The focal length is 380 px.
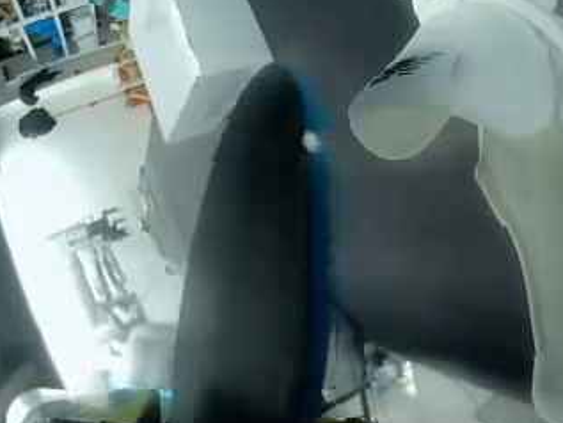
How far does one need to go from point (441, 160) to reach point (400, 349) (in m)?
0.239

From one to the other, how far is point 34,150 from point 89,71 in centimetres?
128.1

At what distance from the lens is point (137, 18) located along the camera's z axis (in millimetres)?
626

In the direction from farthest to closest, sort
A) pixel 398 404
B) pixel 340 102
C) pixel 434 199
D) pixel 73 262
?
pixel 398 404 > pixel 73 262 > pixel 340 102 > pixel 434 199

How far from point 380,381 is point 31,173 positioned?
4.403 metres

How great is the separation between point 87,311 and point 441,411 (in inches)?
67.02

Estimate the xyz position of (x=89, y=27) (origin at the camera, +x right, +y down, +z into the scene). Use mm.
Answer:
(-2260, -2401, 3870)

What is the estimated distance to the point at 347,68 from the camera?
344 mm

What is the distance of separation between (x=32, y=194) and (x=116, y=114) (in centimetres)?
148.0

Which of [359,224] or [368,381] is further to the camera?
[368,381]

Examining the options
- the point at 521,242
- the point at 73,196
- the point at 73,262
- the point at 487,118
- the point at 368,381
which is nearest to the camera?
the point at 487,118

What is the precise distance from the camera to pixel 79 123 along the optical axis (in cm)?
420.4

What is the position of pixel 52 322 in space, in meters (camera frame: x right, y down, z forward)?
(-2.615, 1.257, 3.605)

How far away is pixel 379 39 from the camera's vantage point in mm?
291

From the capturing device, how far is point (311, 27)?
0.362m

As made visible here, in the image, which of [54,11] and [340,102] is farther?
[54,11]

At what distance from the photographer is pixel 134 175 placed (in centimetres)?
435.1

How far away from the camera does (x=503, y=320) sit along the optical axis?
0.856 feet

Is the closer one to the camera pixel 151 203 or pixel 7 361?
pixel 151 203

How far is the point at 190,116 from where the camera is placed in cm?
60.3

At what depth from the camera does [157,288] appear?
4144 millimetres

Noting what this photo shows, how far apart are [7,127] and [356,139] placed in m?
5.105

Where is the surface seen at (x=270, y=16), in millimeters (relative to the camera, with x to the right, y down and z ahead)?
(-3, -239, 419)
